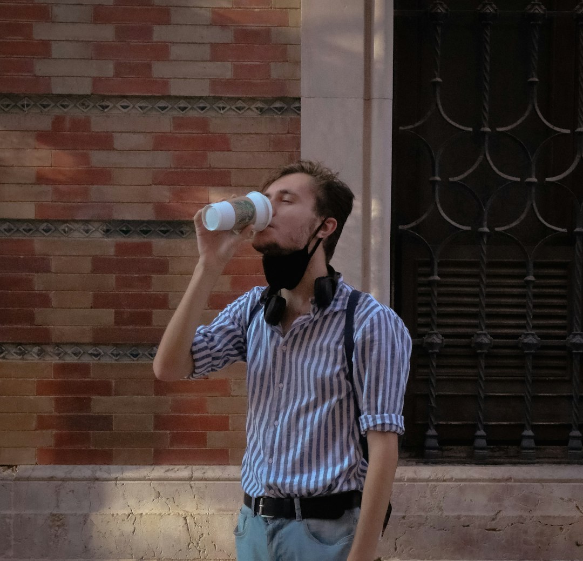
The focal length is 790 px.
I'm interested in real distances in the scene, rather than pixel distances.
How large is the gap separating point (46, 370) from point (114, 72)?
5.47 ft

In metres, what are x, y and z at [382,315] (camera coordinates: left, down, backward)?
(-0.25, 0.10, -2.18)

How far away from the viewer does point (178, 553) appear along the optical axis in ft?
14.1

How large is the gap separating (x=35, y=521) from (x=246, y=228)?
2.82 m

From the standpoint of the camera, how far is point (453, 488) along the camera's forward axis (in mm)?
4402

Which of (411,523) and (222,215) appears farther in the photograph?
(411,523)

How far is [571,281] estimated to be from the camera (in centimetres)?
467

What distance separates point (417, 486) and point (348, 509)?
7.77 ft

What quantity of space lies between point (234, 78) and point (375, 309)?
247 cm

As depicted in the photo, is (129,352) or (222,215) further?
(129,352)

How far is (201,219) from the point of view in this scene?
2238 millimetres

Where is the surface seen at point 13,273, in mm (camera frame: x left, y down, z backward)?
(1525, -37, -4320)

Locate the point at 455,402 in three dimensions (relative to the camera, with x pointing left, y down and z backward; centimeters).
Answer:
(-98, 73, -471)

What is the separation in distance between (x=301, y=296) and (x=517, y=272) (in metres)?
2.67

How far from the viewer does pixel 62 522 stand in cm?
429

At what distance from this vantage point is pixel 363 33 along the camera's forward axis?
14.1 ft

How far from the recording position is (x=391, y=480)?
2064 mm

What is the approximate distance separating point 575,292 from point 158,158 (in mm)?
2512

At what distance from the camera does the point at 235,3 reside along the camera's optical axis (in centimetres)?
428

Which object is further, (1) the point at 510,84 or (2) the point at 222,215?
(1) the point at 510,84

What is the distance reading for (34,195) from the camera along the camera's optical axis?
4.31 m
